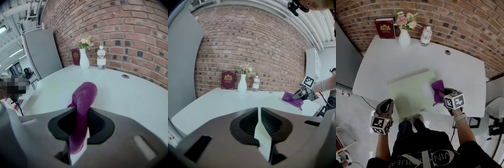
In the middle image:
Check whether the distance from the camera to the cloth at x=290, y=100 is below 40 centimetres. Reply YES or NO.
YES

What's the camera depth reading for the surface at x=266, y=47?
61 centimetres

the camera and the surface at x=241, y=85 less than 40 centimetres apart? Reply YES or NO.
NO

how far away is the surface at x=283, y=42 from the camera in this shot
63 centimetres

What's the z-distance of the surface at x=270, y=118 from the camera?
7 centimetres

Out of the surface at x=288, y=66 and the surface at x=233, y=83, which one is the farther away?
The surface at x=288, y=66

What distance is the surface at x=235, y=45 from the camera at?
54 centimetres

